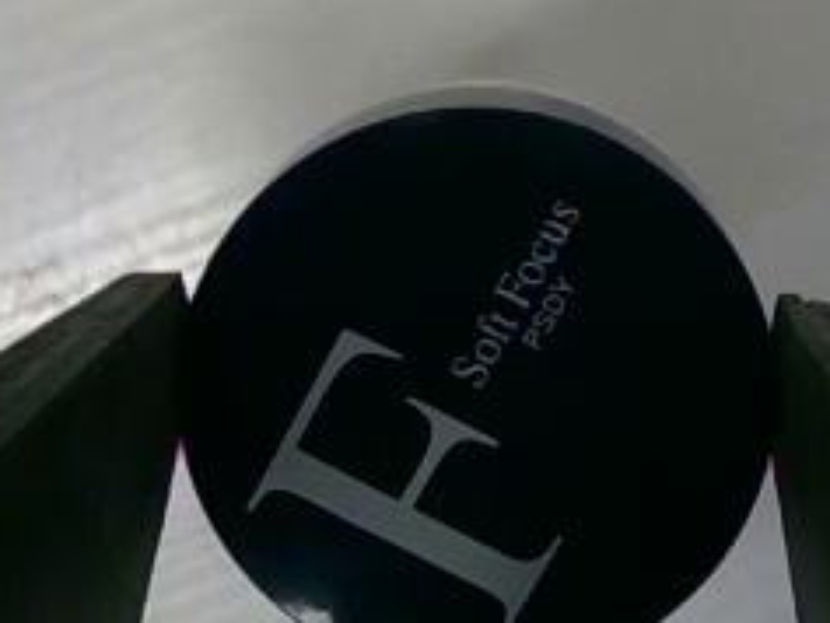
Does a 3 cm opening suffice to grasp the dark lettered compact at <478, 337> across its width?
no
